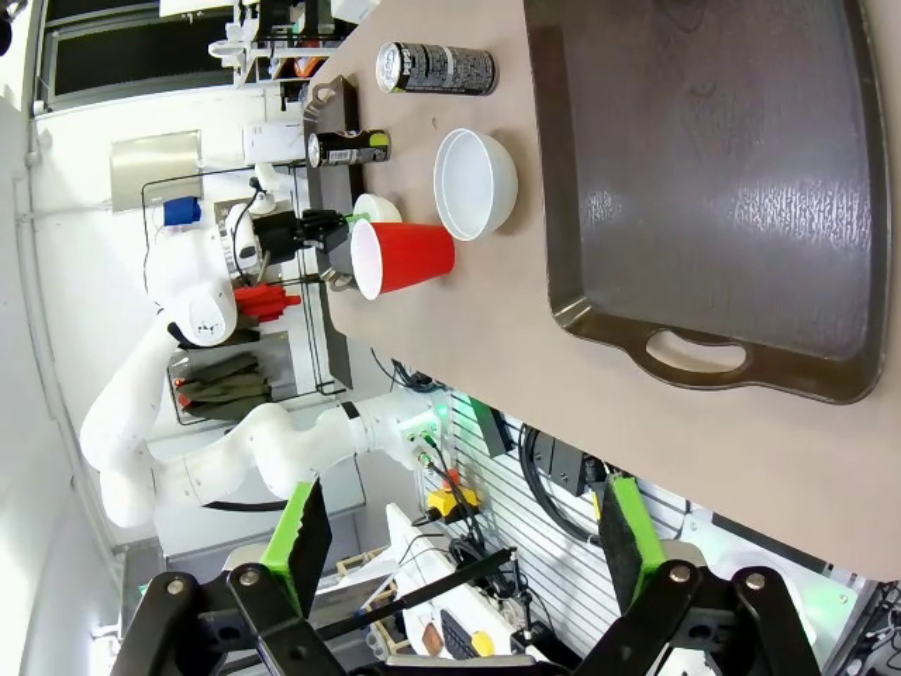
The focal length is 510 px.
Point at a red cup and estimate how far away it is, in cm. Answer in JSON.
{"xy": [396, 257], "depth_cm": 57.0}
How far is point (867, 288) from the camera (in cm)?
22.2
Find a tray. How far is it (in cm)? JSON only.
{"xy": [714, 172], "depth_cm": 29.6}
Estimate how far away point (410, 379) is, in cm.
107.9
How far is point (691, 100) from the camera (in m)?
0.29
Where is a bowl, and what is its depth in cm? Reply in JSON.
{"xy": [476, 183], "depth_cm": 53.8}
